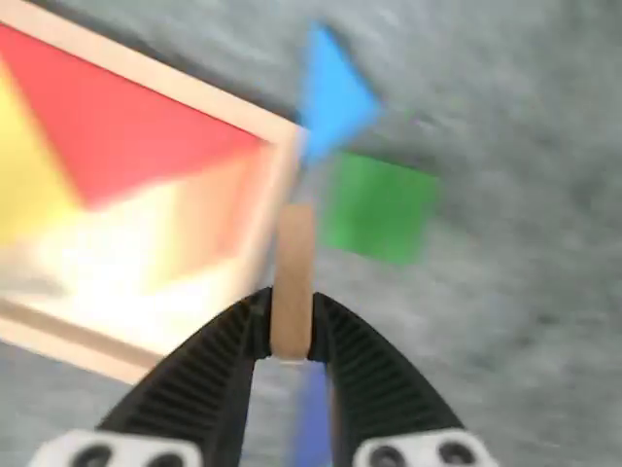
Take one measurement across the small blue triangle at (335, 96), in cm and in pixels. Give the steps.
Physical span ≈ 2.6 cm
Edges: (304, 93), (378, 101)
Apparent span = √((378 - 304)² + (101 - 93)²) = 74 px
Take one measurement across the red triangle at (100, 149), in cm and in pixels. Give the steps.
Physical span ≈ 4.3 cm
Edges: (81, 194), (131, 81)
Apparent span = √((131 - 81)² + (194 - 81)²) = 124 px
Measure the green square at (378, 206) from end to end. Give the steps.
Physical span ≈ 3.4 cm
Edges: (365, 255), (391, 164)
Apparent span = √((391 - 365)² + (255 - 164)²) = 95 px
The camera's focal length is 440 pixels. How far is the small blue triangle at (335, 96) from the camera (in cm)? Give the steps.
Distance = focal length · physical span / apparent span = 440 · 2.6 / 74 = 15.5 cm
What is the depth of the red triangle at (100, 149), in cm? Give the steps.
Distance = focal length · physical span / apparent span = 440 · 4.3 / 124 = 15.3 cm
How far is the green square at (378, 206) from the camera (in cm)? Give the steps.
Distance = focal length · physical span / apparent span = 440 · 3.4 / 95 = 15.7 cm
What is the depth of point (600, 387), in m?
0.187
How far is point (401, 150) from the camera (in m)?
0.161
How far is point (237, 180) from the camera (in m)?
0.157
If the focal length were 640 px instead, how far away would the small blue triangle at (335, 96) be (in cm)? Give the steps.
Distance = focal length · physical span / apparent span = 640 · 2.6 / 74 = 22.5 cm
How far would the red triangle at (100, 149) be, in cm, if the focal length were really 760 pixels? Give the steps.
Distance = focal length · physical span / apparent span = 760 · 4.3 / 124 = 26.4 cm
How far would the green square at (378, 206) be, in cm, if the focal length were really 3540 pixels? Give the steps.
Distance = focal length · physical span / apparent span = 3540 · 3.4 / 95 = 126.7 cm
